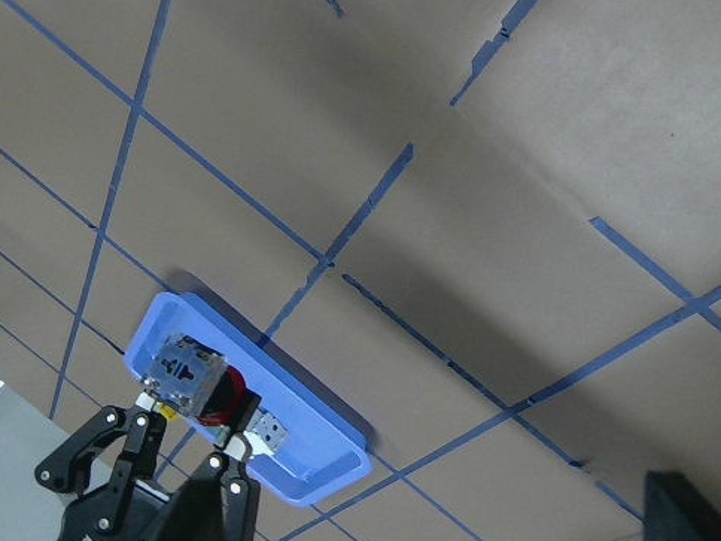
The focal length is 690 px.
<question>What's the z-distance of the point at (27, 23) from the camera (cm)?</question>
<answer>67.9</answer>
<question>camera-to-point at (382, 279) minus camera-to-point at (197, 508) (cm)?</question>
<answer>52.7</answer>
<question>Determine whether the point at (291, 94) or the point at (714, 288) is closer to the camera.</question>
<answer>point at (714, 288)</answer>
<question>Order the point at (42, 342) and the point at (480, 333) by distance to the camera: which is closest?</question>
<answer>point at (480, 333)</answer>
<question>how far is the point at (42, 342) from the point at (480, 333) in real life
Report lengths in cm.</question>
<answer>84.0</answer>
